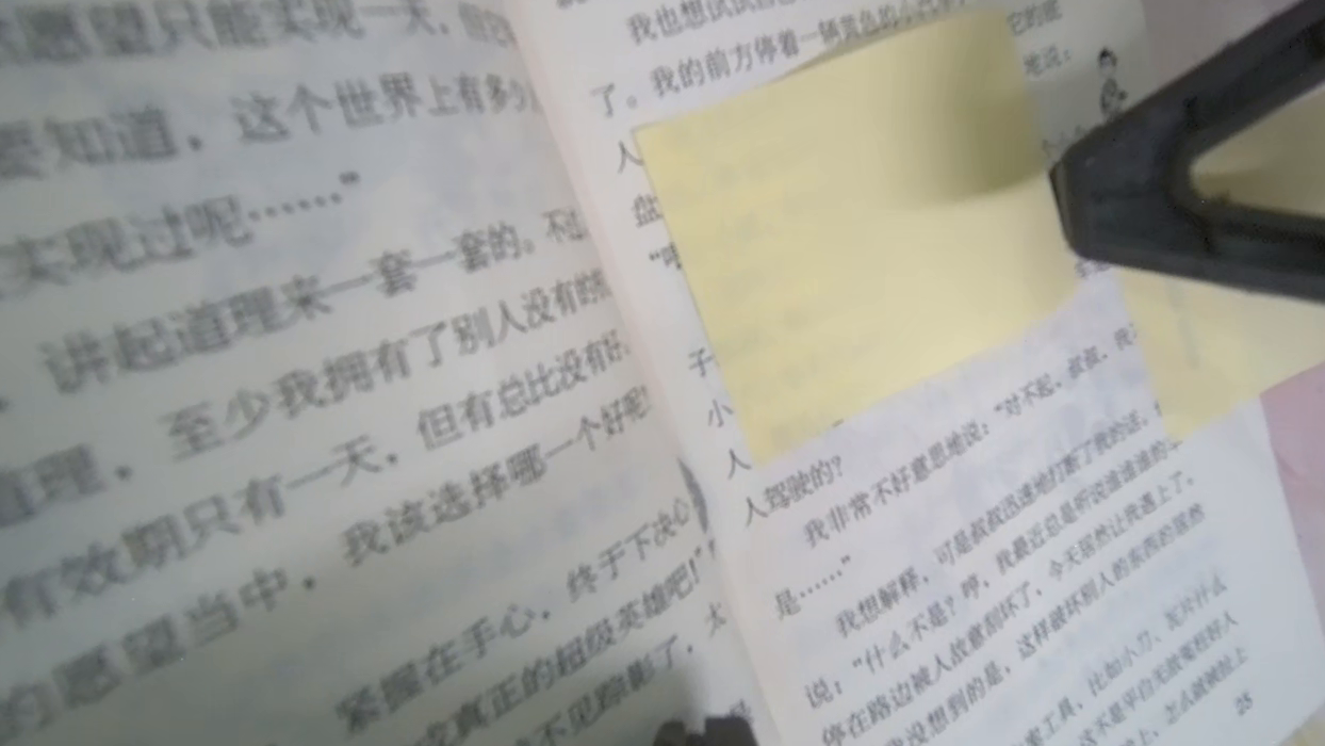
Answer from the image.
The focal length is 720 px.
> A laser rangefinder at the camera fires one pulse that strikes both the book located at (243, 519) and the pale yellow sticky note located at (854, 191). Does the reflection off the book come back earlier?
Yes
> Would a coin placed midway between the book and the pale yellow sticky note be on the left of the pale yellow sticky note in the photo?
Yes
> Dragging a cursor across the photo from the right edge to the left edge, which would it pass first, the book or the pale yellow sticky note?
The pale yellow sticky note
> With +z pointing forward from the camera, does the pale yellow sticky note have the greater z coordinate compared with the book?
Yes
